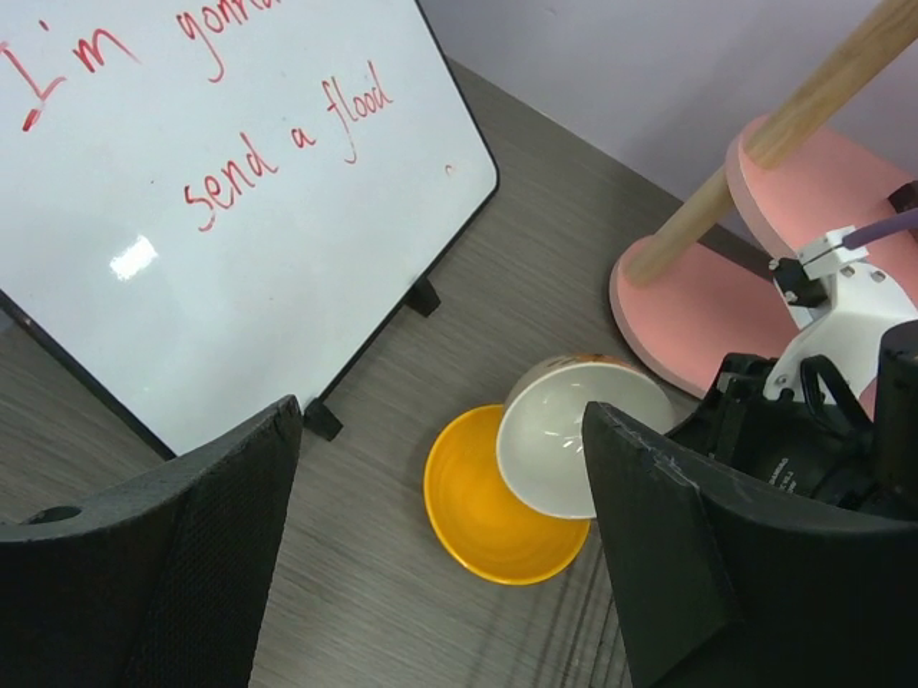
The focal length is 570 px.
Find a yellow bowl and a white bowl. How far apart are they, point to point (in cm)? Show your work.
Yellow bowl: pixel (508, 543), depth ≈ 40.2 cm
White bowl: pixel (540, 445), depth ≈ 38.6 cm
Difference across the image ≈ 7.7 cm
Depth difference = 40.2 - 38.6 = 1.6 cm
Straight-line distance = √(difference across the image² + depth difference²) = √(7.7² + 1.6²) = 7.9 cm
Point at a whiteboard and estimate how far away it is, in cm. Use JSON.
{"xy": [237, 175], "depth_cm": 35.7}
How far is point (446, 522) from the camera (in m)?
0.388
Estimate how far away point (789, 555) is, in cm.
6.1
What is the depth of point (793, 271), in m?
0.260
